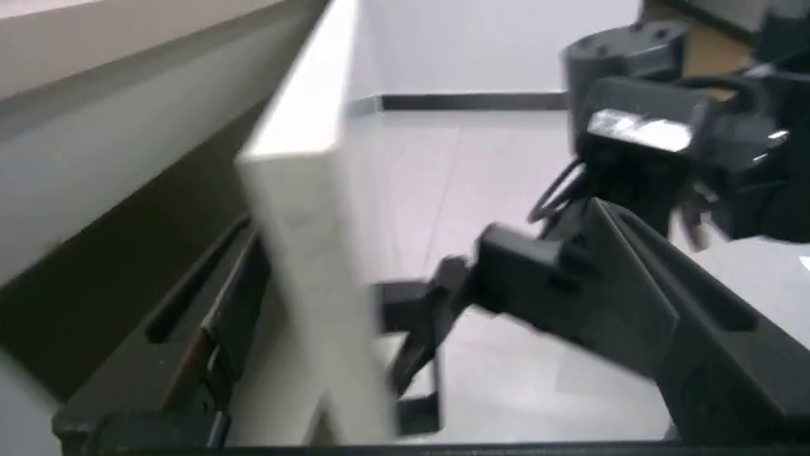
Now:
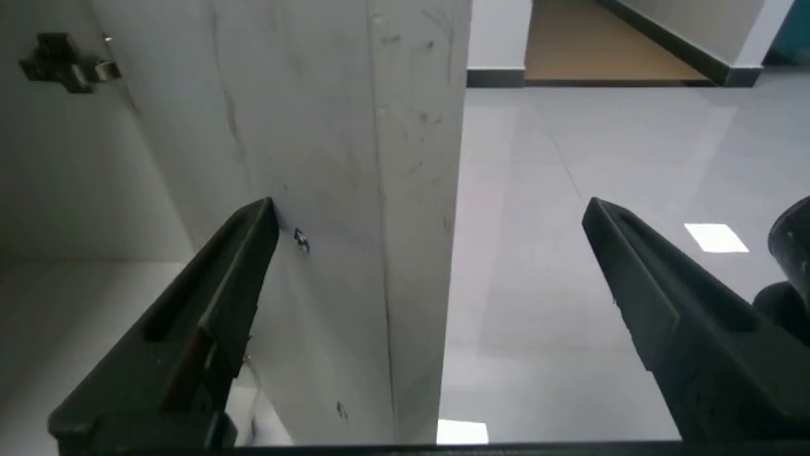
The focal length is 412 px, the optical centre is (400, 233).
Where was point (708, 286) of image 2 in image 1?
on the gripper
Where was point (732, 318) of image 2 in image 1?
on the gripper
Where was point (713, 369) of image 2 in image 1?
on the gripper
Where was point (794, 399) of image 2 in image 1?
on the gripper
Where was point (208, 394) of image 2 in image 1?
on the gripper
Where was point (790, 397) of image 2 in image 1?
on the gripper
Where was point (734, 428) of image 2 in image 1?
on the gripper
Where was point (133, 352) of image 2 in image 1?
on the gripper
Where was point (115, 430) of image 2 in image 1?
on the gripper
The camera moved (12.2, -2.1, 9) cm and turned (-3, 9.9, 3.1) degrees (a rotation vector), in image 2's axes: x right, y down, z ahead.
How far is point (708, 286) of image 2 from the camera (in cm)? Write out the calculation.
Same point in image 1: it moves with the camera, so can't triangulate
Depth ≈ 8.3 cm
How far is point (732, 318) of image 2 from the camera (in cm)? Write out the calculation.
Same point in image 1: it moves with the camera, so can't triangulate
Depth ≈ 7.7 cm
